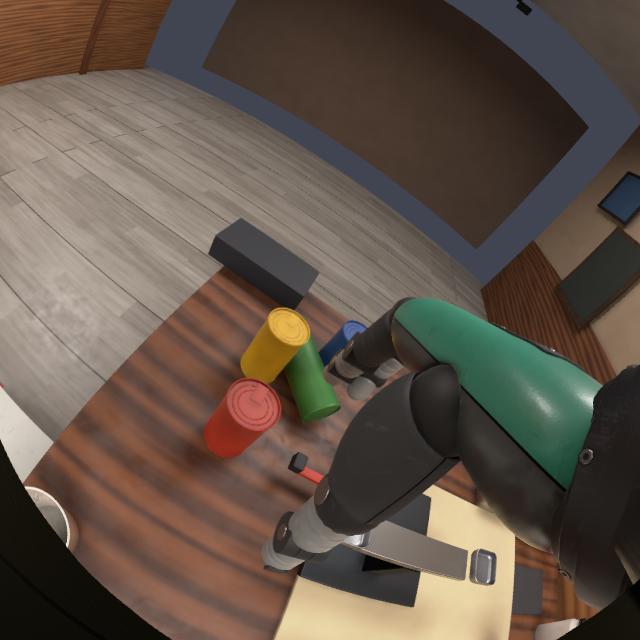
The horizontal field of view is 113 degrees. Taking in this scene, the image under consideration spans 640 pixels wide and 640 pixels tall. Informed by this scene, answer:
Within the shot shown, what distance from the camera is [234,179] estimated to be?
238.7cm

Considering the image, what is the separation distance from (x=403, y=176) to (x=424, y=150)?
605 millimetres

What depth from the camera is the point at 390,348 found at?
0.562ft

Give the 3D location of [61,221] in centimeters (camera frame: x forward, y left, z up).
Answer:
(126.2, 134.8, 51.4)

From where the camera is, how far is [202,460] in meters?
0.358

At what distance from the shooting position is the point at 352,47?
3.998m

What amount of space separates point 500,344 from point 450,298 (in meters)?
3.348

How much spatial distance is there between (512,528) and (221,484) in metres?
0.368

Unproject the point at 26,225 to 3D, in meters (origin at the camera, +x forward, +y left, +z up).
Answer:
(1.117, 1.486, 0.478)

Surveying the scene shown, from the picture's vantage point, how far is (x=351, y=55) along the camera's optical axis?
13.422 feet

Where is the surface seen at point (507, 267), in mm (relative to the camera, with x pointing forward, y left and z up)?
(3637, -2395, 671)

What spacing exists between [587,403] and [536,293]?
11.611ft

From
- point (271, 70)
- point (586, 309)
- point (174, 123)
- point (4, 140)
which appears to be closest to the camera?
point (4, 140)

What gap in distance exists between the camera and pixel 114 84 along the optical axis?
2555 millimetres

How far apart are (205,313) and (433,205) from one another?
5613 mm

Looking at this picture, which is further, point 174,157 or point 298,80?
point 298,80

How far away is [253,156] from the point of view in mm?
2870

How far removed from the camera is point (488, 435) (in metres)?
0.069

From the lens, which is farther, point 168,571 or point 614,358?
point 614,358

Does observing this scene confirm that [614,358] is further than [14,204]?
Yes

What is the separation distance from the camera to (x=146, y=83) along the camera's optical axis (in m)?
2.963

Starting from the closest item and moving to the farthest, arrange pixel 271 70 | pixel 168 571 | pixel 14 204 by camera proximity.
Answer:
pixel 168 571, pixel 14 204, pixel 271 70

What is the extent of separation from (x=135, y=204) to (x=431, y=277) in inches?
109.11
